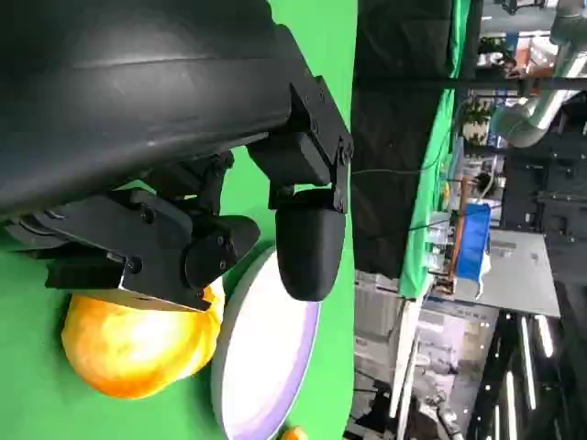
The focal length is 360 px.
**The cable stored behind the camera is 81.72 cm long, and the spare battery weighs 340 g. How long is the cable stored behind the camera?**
81.72 cm

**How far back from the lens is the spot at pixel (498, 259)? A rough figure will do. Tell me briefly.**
Approximately 1.5 m.

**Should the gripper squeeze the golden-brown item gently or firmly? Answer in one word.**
Gently

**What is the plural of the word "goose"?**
The plural of "goose" is "geese".

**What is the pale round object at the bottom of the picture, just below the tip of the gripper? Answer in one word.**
Plate

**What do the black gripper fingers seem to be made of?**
They seem to be made of hard black plastic or metal.

